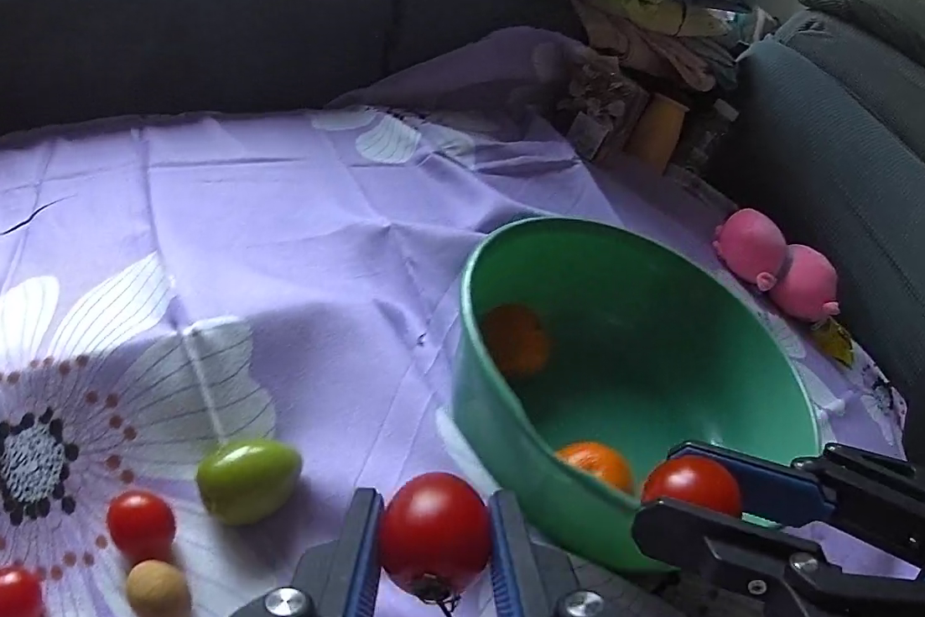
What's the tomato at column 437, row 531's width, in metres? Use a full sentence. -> The physical width of the tomato at column 437, row 531 comes out to 0.026 metres.
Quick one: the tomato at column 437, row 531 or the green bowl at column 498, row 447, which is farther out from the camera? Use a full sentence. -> Checking the green bowl at column 498, row 447 against the tomato at column 437, row 531, the farther from the camera turns out to be the green bowl.
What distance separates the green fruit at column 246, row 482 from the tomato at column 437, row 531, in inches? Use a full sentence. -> Measured in 3D, the distance from the green fruit at column 246, row 482 to the tomato at column 437, row 531 is 4.3 inches.
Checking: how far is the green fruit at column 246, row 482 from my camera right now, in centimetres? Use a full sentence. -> The green fruit at column 246, row 482 is at a depth of 18.5 centimetres.
